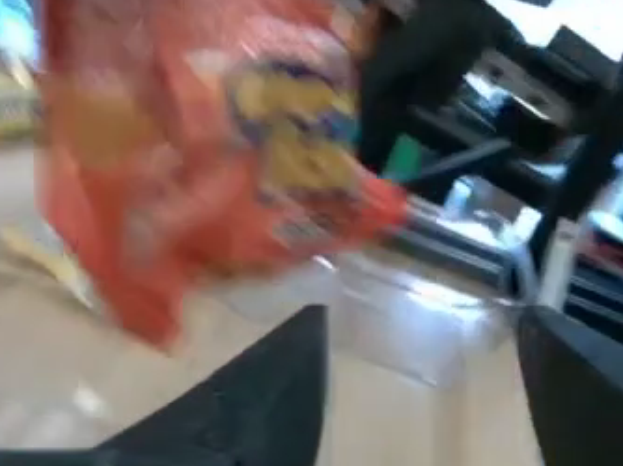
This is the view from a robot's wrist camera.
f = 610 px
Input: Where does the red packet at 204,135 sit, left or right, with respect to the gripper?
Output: Left
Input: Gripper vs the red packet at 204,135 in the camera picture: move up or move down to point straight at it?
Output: Up
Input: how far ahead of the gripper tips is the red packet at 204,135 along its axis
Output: 6.7 cm
